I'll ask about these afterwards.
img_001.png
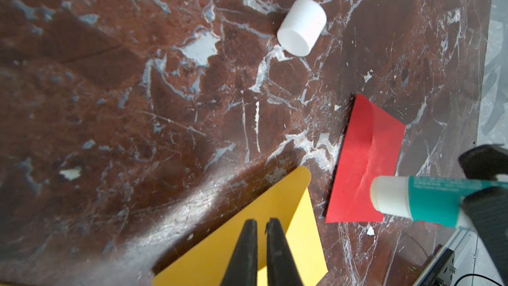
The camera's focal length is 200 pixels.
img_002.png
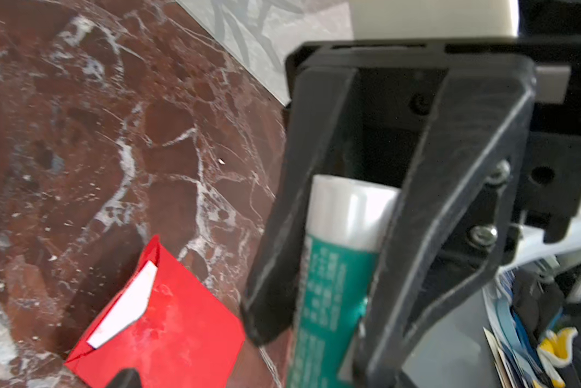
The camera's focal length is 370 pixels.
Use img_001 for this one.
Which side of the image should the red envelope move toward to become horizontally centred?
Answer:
left
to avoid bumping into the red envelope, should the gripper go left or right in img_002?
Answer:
right
